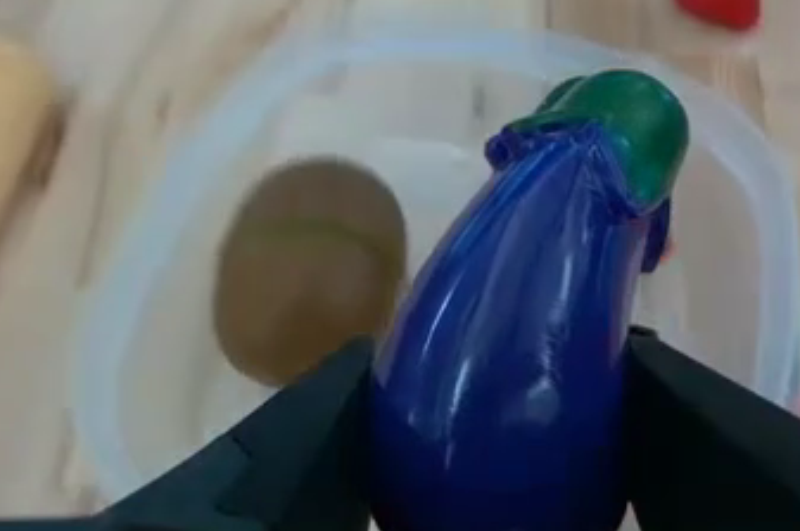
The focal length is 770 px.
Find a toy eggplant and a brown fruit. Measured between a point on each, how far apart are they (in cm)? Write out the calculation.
Toy eggplant: at (494, 480), depth ≈ 8.1 cm
Brown fruit: at (314, 242), depth ≈ 19.5 cm
Gap in the image plane ≈ 4.2 cm
Depth gap = 19.5 - 8.1 = 11.4 cm
Total distance = sqrt(gap in the image plane^2 + depth gap^2) = sqrt(4.2^2 + 11.4^2) = 12.1 cm
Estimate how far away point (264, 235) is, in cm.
19.5
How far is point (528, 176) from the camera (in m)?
0.094
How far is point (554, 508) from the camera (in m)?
0.082
